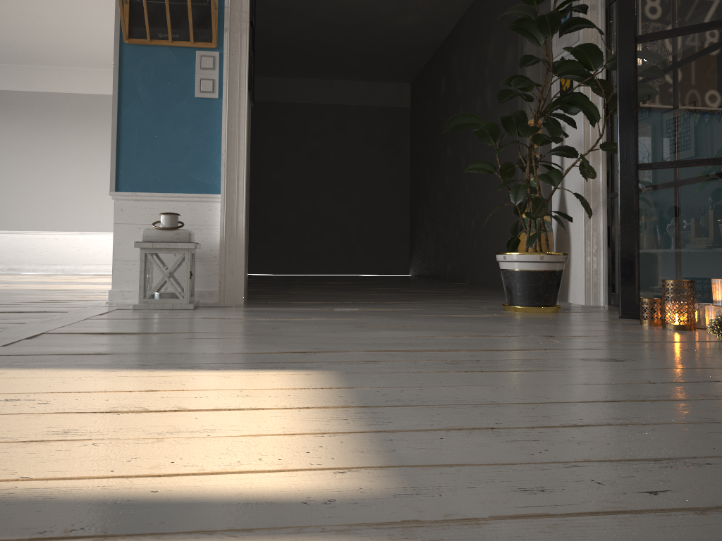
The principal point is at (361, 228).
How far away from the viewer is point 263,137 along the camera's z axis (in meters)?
9.43

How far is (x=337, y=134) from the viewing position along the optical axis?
958cm

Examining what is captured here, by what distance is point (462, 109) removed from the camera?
6.93 m

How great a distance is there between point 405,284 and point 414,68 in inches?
160

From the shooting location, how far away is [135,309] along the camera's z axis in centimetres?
300

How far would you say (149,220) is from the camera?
3.34 meters

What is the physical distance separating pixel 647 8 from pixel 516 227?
125 centimetres

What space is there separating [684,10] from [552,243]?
1543mm

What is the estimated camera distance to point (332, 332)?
216 cm

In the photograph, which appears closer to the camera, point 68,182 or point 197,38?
point 197,38

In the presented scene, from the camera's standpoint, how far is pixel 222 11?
3.45m

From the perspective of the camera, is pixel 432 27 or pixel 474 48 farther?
pixel 432 27

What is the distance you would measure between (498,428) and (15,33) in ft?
28.1

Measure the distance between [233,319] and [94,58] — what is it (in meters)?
7.38

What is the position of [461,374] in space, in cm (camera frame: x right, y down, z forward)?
(23, 33, 140)

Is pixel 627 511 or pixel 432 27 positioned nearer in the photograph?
pixel 627 511

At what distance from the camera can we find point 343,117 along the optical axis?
9606 mm

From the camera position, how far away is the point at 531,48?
17.3ft

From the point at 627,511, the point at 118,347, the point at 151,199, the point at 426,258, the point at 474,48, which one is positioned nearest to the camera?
the point at 627,511

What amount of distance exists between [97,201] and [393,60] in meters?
4.71

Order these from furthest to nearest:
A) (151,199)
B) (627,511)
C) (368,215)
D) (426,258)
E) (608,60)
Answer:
(368,215)
(426,258)
(151,199)
(608,60)
(627,511)

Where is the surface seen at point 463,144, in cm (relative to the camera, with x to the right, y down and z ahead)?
(113, -93, 689)

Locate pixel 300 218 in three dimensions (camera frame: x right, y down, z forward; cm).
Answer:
(-92, -15, 945)
